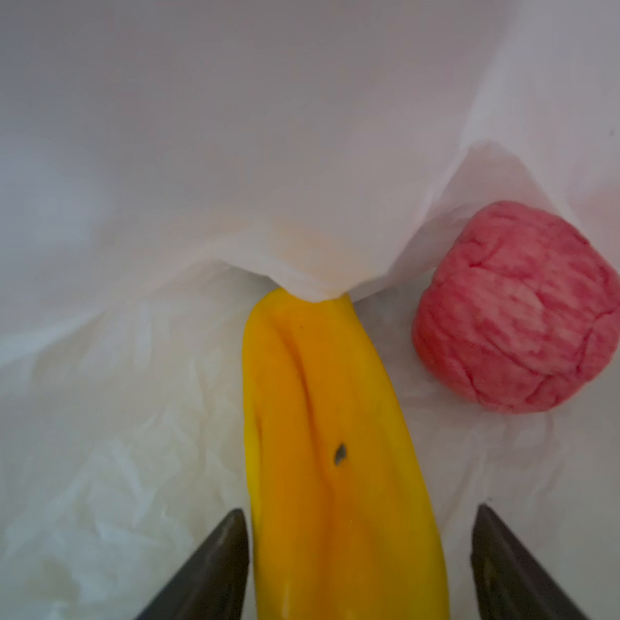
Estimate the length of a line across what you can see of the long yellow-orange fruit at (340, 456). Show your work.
Actual size ~ 4.7 cm
Endpoints: (245, 464), (414, 450)
Apparent size = sqrt((414 - 245)**2 + (464 - 450)**2) = 170 px
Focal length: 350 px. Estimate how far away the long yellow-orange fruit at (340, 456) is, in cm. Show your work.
Distance from the camera = focal length * actual size / apparent size = 350 * 4.7 / 170 = 9.7 cm
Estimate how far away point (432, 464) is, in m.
0.132
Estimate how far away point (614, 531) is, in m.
0.125
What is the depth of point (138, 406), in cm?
13.6
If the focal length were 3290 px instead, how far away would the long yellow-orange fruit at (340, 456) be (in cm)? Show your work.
Distance from the camera = focal length * actual size / apparent size = 3290 * 4.7 / 170 = 91.0 cm
